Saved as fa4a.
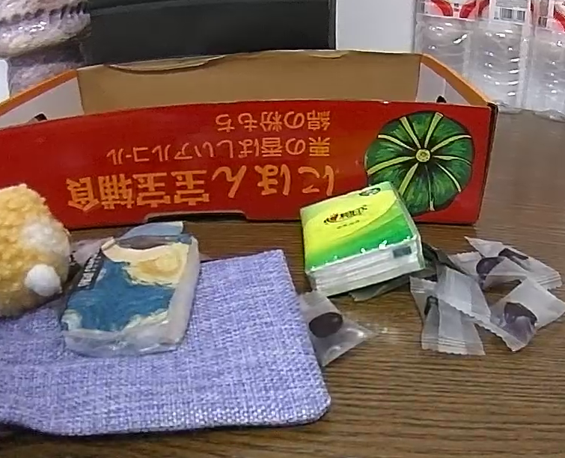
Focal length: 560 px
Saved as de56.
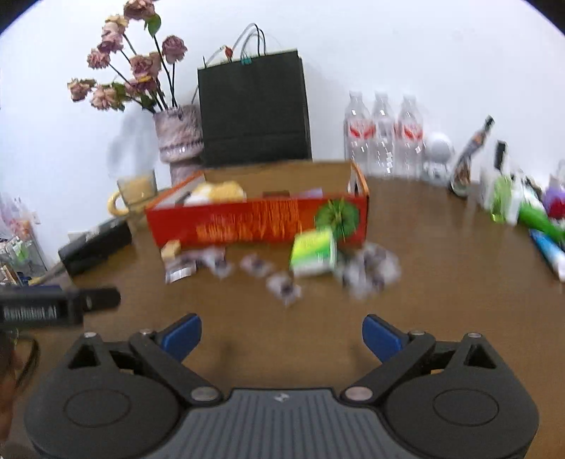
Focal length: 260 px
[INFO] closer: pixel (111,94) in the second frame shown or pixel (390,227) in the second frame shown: Pixel (390,227) in the second frame shown
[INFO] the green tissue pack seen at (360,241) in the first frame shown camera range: 232 mm
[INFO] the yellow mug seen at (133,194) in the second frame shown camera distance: 439 mm
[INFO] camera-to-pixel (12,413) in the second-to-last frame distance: 160 mm
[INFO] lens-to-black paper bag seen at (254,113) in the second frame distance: 522 mm
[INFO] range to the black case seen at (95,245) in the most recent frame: 362 mm
